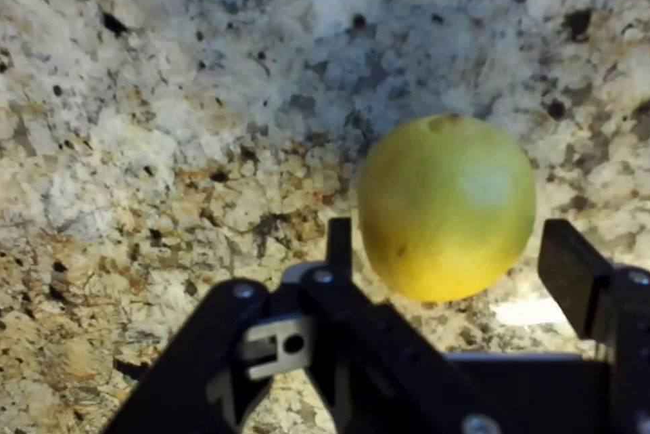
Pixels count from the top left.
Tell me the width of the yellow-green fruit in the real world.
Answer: I'd estimate 52 mm.
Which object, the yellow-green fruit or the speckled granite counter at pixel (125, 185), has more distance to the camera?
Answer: The speckled granite counter is the farther one.
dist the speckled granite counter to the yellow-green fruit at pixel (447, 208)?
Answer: My estimate is 153 mm.
